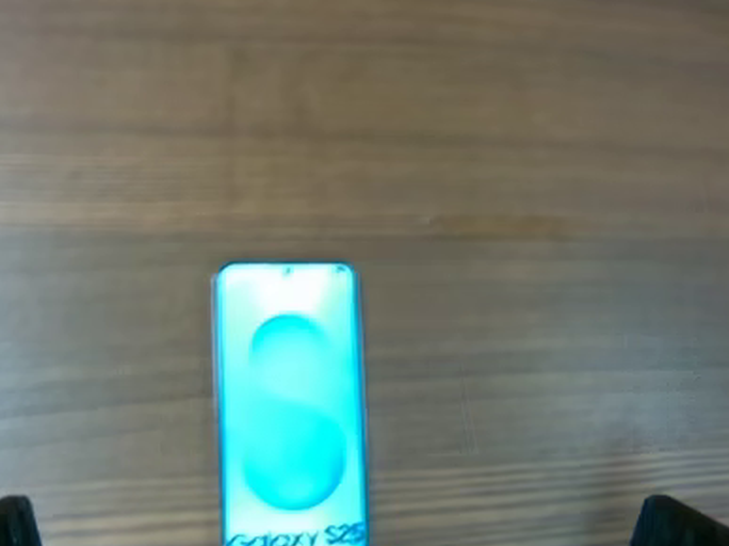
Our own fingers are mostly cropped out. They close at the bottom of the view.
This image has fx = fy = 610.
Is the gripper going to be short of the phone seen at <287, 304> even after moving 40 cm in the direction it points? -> No.
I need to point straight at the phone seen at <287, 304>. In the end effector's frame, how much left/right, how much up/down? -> The gripper should go 2.6 cm left and 5.6 cm down.
